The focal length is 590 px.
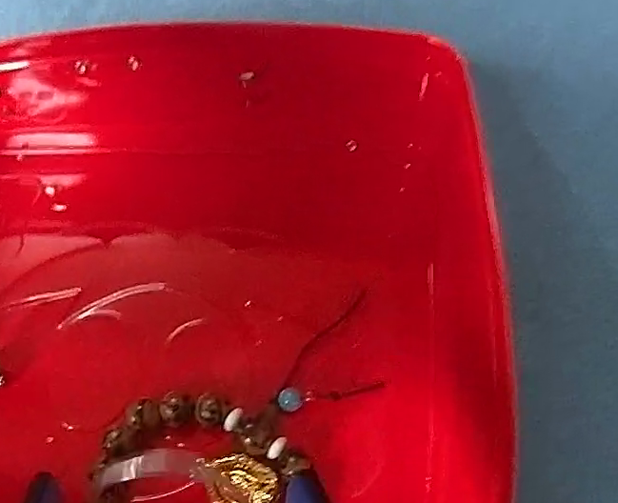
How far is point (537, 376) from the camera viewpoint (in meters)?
0.19

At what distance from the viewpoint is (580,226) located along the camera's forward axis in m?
0.23

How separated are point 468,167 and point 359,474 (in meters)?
0.10

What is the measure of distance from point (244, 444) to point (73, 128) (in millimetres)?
146

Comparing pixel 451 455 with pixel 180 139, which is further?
pixel 180 139

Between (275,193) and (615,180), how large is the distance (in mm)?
158

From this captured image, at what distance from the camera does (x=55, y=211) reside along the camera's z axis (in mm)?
222

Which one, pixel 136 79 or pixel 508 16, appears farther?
pixel 508 16

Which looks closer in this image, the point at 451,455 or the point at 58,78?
the point at 451,455

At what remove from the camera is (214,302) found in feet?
0.67

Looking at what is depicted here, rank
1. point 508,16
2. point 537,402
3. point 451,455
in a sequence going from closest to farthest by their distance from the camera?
point 451,455 < point 537,402 < point 508,16

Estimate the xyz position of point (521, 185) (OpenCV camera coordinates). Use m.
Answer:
(0.091, -0.030, 0.237)

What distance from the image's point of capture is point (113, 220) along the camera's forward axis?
22.0 cm

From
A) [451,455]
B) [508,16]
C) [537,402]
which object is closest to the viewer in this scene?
[451,455]

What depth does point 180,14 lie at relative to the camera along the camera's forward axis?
29.0 centimetres

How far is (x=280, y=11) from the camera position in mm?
292

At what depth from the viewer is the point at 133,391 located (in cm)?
18.5

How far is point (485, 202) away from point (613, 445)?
4.23 inches

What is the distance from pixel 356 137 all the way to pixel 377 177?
0.74 inches

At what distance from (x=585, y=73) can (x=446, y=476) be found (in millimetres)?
230

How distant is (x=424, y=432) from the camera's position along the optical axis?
0.593 feet

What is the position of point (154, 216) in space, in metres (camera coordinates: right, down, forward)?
(-0.059, -0.014, 0.221)

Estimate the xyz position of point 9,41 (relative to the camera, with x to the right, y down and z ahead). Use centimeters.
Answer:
(-10.3, -8.1, 18.4)
